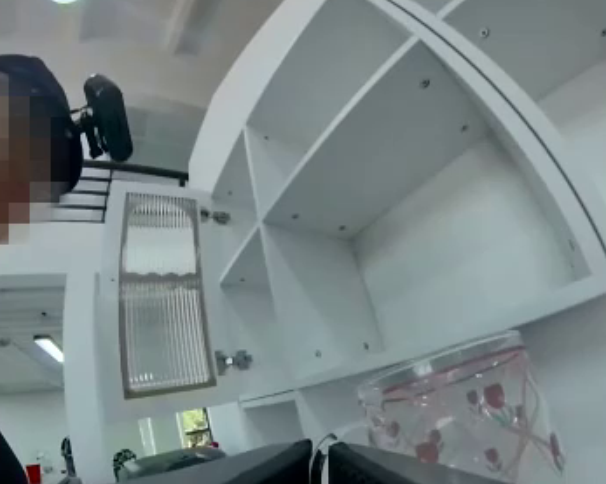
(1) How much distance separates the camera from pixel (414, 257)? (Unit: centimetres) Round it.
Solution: Depth: 50 centimetres.
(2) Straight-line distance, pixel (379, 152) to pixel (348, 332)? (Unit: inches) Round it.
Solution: About 13 inches.
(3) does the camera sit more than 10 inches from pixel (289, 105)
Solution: Yes
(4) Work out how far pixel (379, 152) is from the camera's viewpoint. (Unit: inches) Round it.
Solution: I'd say 17 inches.
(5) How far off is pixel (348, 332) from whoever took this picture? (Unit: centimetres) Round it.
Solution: About 49 centimetres.
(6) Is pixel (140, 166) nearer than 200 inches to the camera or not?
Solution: Yes
